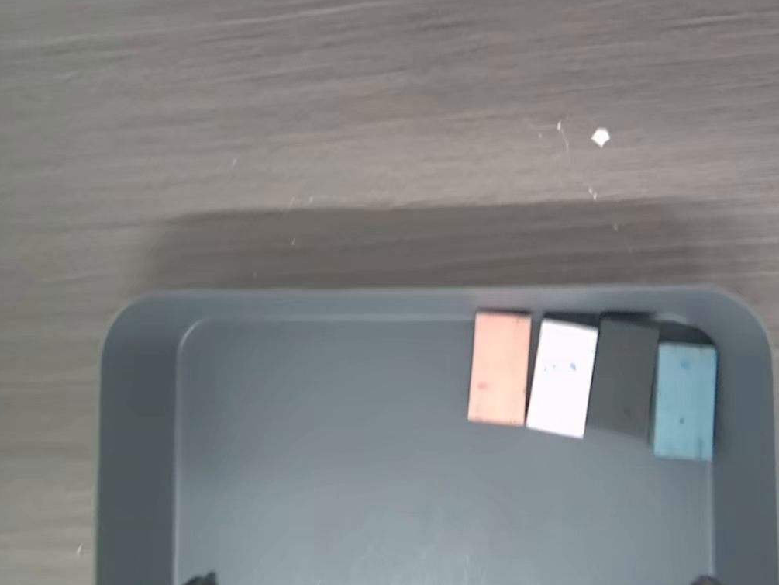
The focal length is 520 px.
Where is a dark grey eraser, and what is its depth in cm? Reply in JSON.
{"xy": [624, 372], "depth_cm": 22.4}
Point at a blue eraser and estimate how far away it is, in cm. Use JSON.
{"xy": [686, 363], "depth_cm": 22.2}
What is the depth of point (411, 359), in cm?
24.7
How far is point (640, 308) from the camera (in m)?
0.22
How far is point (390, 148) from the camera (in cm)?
25.7
